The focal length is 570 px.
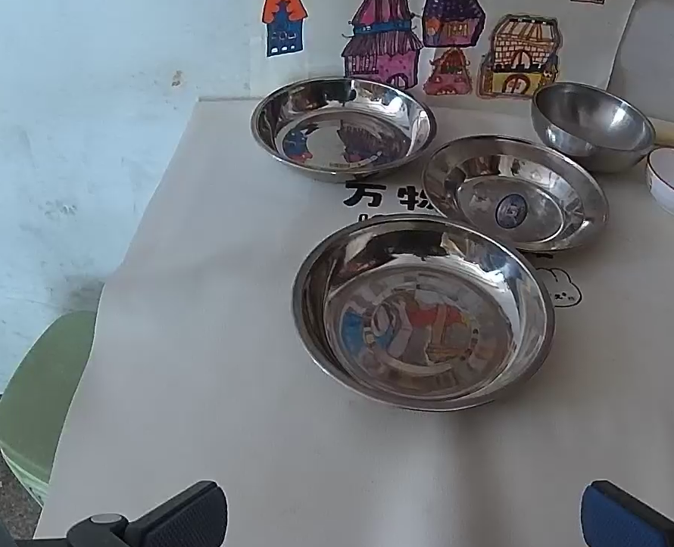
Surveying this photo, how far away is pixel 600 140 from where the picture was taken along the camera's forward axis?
50.8 cm

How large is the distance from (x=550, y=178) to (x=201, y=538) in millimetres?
452

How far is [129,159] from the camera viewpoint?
65.2cm

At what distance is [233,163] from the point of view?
1.671 feet

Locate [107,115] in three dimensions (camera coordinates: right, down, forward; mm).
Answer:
(-269, -190, 608)

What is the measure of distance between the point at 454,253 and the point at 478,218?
0.069 m

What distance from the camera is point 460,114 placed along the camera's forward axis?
572 millimetres

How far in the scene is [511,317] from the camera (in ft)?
1.184

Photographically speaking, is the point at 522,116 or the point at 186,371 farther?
the point at 522,116

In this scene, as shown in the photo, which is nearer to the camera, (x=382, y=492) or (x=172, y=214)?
(x=382, y=492)

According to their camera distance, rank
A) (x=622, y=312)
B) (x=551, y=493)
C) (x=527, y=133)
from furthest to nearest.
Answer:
1. (x=527, y=133)
2. (x=622, y=312)
3. (x=551, y=493)

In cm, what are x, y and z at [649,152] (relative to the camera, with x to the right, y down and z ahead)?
(28.8, -12.3, 46.7)

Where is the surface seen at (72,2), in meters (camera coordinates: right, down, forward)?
(-0.286, -0.295, 0.508)

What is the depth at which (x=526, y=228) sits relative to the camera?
17.50 inches

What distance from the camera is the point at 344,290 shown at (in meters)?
0.380

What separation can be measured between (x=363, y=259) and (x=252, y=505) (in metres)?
0.183

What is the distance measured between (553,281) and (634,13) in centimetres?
32.4

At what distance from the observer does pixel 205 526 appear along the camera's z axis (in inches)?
4.62

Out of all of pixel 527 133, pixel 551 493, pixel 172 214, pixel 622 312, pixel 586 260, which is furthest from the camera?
pixel 527 133

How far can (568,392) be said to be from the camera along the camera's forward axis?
334mm

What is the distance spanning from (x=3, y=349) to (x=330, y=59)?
821 mm

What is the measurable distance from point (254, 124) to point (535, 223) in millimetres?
261

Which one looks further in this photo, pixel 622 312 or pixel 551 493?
pixel 622 312
